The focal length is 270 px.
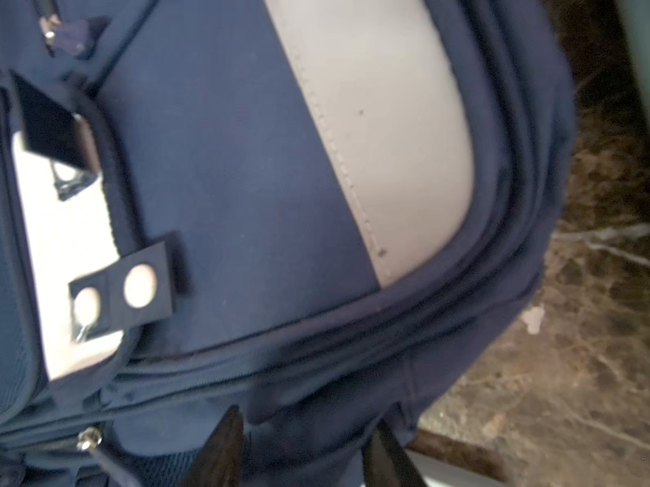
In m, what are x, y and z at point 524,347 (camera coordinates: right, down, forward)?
(0.086, 0.043, 0.129)

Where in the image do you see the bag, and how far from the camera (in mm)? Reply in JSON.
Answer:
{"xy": [226, 190], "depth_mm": 92}

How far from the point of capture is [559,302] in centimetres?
12.6

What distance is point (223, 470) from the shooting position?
0.220 feet

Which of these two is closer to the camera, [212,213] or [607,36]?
[212,213]

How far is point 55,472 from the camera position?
0.454ft

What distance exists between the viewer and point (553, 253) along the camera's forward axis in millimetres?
126

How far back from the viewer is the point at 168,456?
0.119 metres

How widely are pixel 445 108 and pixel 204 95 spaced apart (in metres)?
0.077

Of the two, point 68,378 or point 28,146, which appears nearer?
point 28,146

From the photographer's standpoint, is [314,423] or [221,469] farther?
[314,423]

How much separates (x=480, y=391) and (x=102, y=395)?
169 millimetres

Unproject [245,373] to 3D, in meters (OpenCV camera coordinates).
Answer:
(-0.029, 0.044, 0.096)

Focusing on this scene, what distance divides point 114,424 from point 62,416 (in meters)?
0.026

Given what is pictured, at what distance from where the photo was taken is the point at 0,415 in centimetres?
11.6

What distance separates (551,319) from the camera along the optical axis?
127mm

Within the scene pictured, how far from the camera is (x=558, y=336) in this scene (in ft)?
0.415

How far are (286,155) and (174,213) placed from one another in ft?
0.159
